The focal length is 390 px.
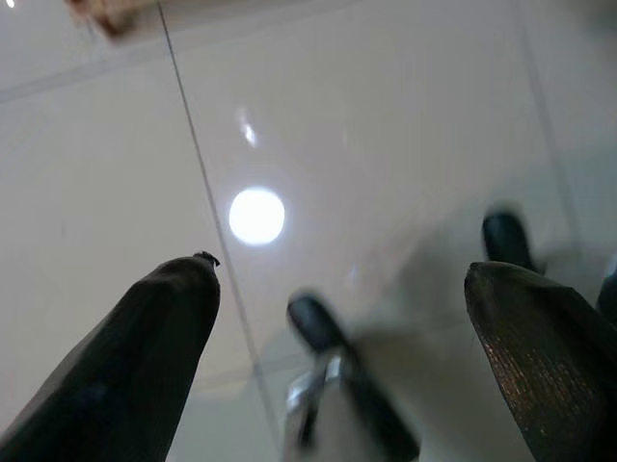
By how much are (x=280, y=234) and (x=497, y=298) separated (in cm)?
57.1

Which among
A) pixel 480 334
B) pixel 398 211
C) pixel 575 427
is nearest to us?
pixel 575 427

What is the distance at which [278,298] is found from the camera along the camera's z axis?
65.2 cm

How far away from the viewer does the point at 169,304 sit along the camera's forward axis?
7.3 centimetres

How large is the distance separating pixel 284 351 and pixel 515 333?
0.610 m

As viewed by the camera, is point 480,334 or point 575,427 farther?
point 480,334

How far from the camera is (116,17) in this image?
62.6 cm

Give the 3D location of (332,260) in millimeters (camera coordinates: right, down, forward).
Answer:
(29, 46, 646)

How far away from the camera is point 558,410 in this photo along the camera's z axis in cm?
6.7

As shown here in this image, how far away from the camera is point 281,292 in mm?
651

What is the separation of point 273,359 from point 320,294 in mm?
136

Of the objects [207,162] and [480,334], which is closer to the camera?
[480,334]

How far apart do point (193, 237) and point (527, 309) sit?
63.1 centimetres

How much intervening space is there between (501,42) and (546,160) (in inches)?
8.02

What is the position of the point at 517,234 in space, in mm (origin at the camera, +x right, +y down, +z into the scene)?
(305, 3, 590)

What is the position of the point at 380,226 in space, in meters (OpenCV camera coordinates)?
(0.107, -0.009, 0.641)

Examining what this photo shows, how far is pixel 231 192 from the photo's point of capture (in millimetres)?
652

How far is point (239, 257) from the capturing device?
652 mm

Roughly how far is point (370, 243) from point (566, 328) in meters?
0.579

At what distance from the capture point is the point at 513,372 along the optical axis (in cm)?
8.0

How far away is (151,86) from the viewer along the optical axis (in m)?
0.649

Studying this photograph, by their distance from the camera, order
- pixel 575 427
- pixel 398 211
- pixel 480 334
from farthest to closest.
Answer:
pixel 398 211 > pixel 480 334 > pixel 575 427

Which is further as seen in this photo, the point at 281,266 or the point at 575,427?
the point at 281,266
